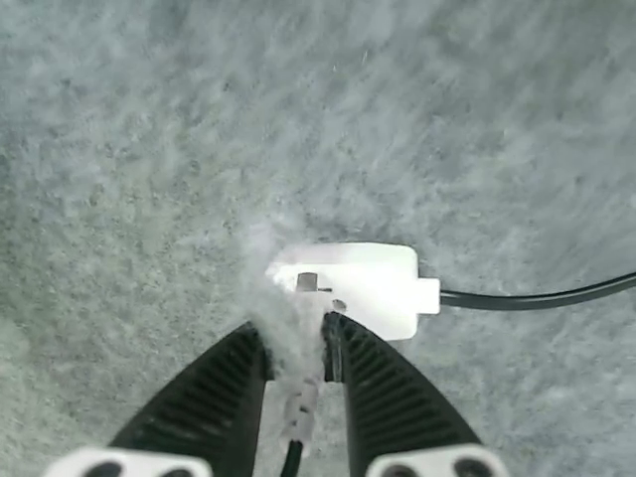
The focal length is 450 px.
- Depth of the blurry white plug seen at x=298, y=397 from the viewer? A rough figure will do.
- approx. 12cm
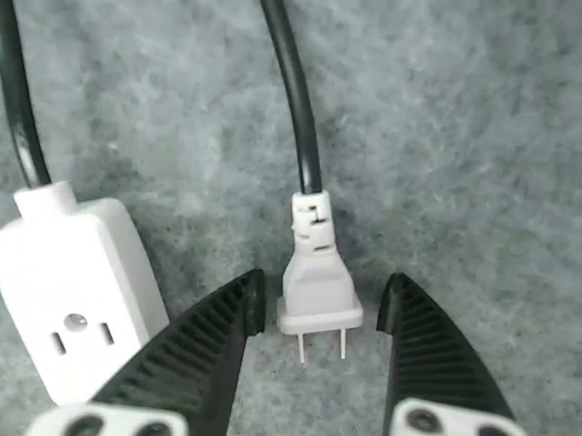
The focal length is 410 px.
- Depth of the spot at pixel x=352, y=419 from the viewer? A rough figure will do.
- approx. 13cm
